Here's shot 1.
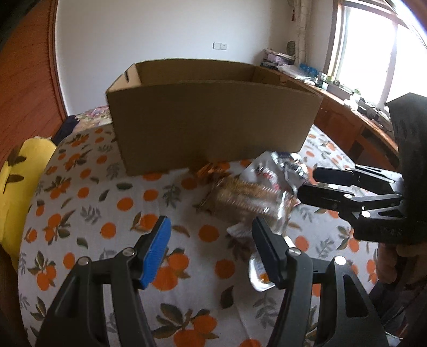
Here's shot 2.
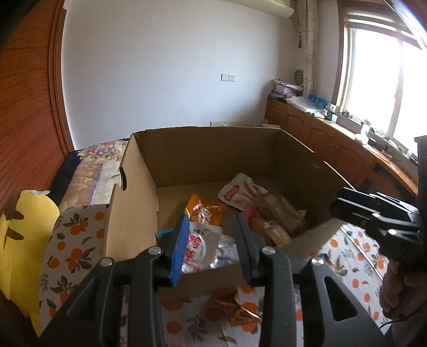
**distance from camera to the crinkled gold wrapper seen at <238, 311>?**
Looks like 139 mm.

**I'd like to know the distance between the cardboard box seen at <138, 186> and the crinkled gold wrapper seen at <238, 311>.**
Estimated: 205 mm.

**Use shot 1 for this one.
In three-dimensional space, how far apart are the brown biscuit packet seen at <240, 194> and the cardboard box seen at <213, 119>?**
Straight line: 91 mm.

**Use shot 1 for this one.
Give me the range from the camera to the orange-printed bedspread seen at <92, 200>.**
Estimated at 172 mm.

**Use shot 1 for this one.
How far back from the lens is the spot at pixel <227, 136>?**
I'd estimate 210 mm.

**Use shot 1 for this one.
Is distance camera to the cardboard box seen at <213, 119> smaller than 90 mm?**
No.

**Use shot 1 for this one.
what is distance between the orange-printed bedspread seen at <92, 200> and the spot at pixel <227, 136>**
Around 199 mm, point to point.

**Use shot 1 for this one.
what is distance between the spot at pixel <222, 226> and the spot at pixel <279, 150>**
I get 172 mm.

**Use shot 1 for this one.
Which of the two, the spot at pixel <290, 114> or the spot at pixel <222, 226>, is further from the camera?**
the spot at pixel <290, 114>

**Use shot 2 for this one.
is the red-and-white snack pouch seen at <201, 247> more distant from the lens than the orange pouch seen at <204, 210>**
No.

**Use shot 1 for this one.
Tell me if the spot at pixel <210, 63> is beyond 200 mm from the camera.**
Yes.

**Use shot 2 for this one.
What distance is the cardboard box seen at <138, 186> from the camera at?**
About 212 mm.

